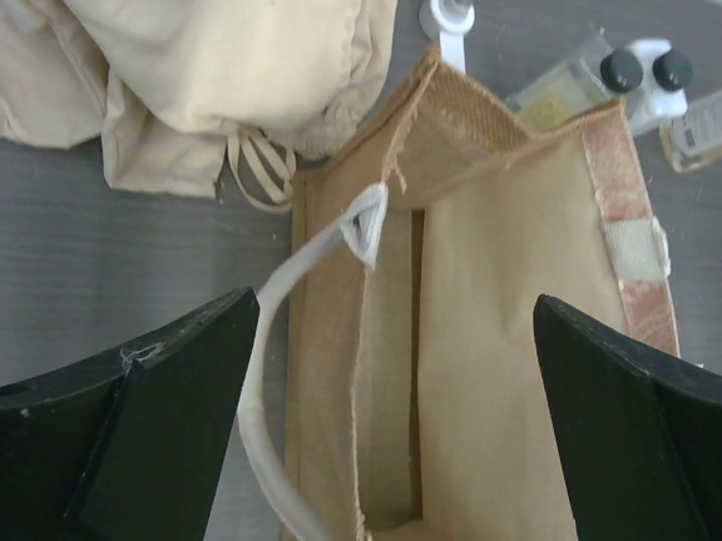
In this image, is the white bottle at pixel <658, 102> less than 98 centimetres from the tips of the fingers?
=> Yep.
